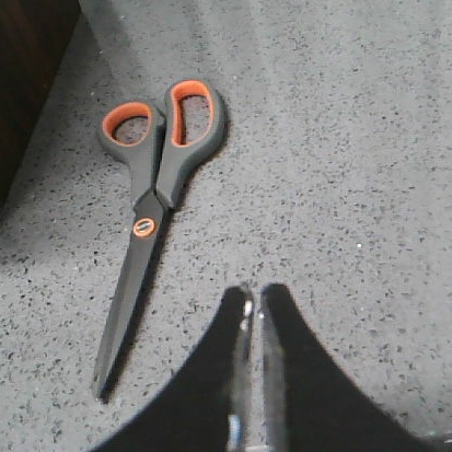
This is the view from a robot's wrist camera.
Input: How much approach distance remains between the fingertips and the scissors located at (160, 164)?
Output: 7.2 inches
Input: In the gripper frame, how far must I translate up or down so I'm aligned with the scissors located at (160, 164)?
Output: down: 1.0 inches
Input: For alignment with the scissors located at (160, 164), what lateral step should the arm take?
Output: left: 2.0 inches
